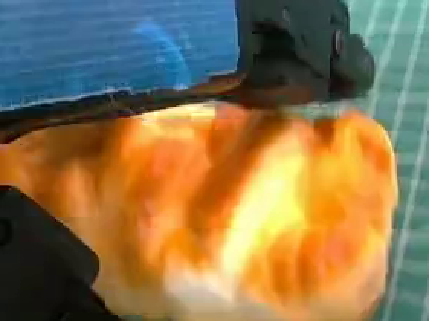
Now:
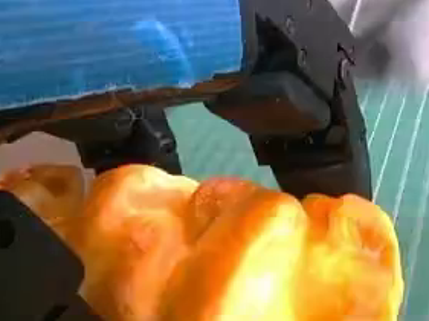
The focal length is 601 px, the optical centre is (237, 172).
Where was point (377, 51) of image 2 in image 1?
out of view
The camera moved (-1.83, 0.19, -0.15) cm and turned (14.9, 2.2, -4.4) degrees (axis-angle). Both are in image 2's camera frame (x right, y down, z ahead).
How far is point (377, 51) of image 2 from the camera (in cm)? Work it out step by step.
Match in image 1: out of view, so can't triangulate
Depth: about 132.3 cm
